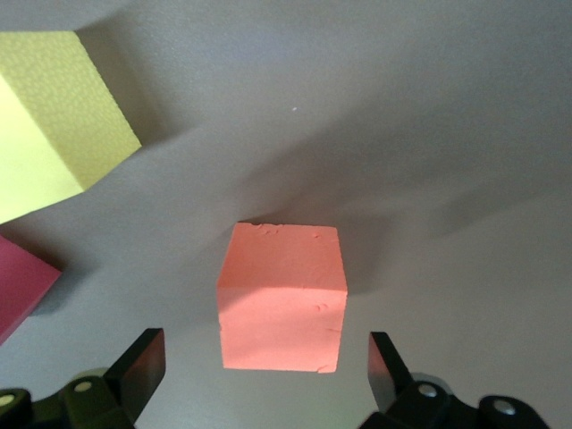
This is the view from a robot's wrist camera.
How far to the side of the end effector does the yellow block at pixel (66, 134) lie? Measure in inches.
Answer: 3.1 in to the left, roughly.
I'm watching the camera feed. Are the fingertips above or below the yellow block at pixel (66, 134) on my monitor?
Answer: In the frame, the fingertips are below the yellow block at pixel (66, 134).
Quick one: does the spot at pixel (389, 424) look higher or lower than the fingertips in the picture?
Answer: The spot at pixel (389, 424) is lower in the picture.
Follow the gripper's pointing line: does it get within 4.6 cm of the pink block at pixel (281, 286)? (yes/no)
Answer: yes
